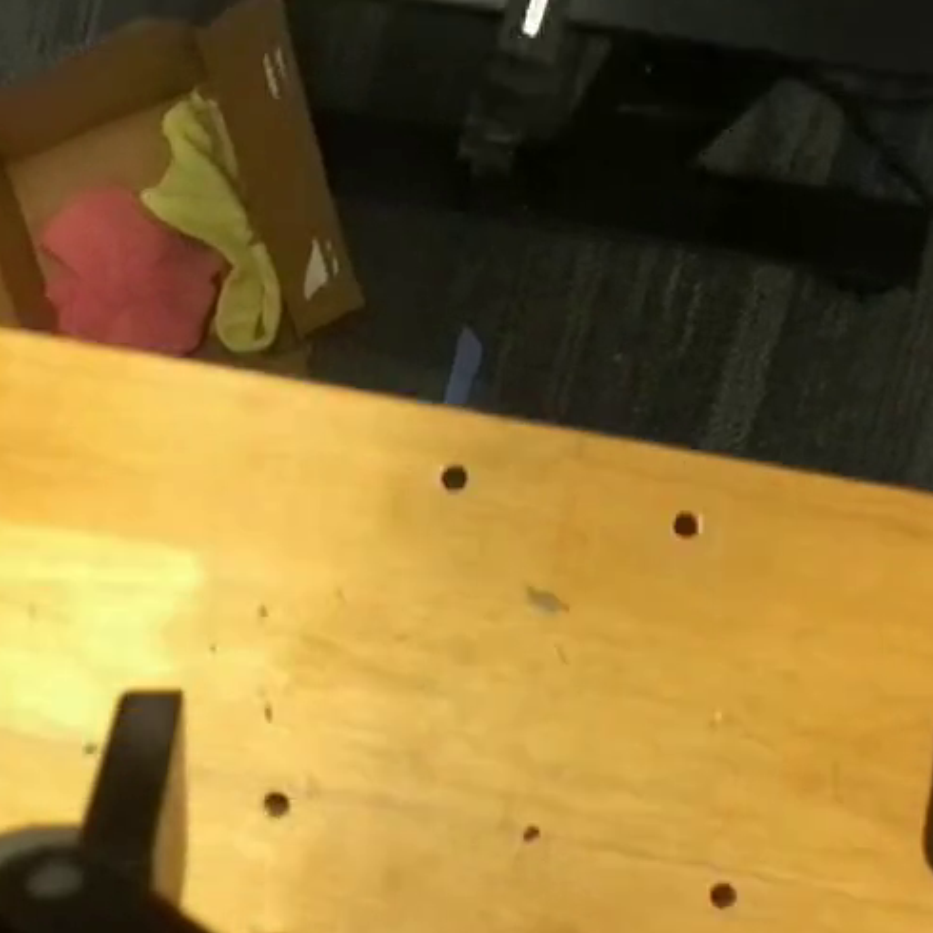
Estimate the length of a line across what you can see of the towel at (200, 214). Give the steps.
Physical span ≈ 24.6 cm
Edge pixels: (167, 115), (248, 351)
Span in the image = √((248 − 167)² + (351 − 115)²) = 250 px
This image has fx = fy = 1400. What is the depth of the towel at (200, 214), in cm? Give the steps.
Depth = focal length × physical span ÷ span in the image = 1400 × 24.6 ÷ 250 = 137.8 cm
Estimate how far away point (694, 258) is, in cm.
136.1
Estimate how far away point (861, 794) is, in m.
0.483
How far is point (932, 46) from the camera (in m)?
0.469
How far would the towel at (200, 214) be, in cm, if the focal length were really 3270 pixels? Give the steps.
Depth = focal length × physical span ÷ span in the image = 3270 × 24.6 ÷ 250 = 321.8 cm
